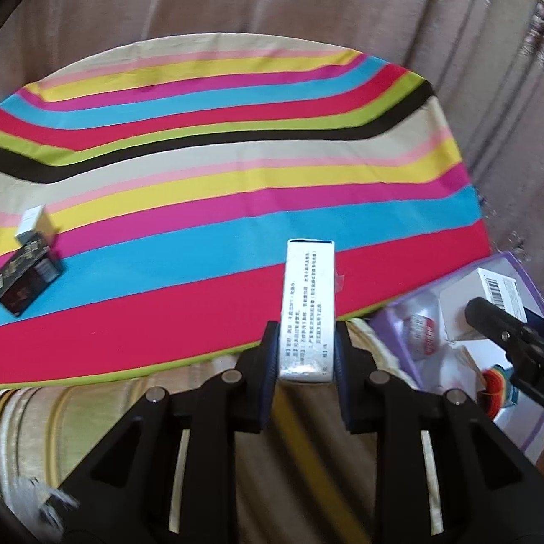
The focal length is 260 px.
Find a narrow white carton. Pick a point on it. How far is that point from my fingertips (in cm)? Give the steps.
Where the fingertips would meet: pixel (306, 330), depth ~ 13.1 cm
Narrow white carton: pixel (308, 309), depth ~ 11.4 cm
Ahead = object depth - fingertip depth = 11.4 - 13.1 = -1.7 cm
Right of the fingertips ~ 0.1 cm
Down from the fingertips ~ -1.4 cm
Total distance = sqrt(ahead**2 + right**2 + down**2) = sqrt((-1.7)**2 + 0.1**2 + (-1.4)**2) = 2.2 cm
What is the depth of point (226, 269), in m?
0.22
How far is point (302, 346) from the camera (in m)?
0.11
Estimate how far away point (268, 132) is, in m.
0.39
